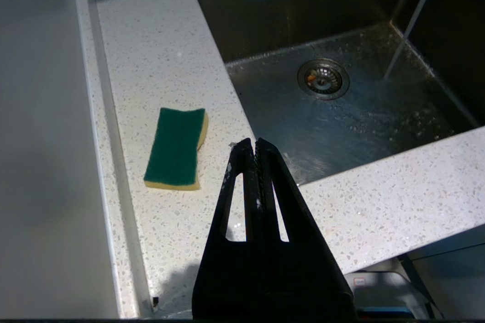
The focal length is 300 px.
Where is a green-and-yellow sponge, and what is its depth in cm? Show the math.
Location: (177, 147)
Edge pixels: (152, 144), (198, 151)
Apparent span = √((198 − 152)² + (151 − 144)²) = 47 px
True span ≈ 5.9 cm
Depth = focal length × true span ÷ apparent span = 300 × 5.9 ÷ 47 = 37.7 cm
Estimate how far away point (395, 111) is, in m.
0.618
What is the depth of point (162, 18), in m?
0.495
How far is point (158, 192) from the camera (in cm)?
34.0
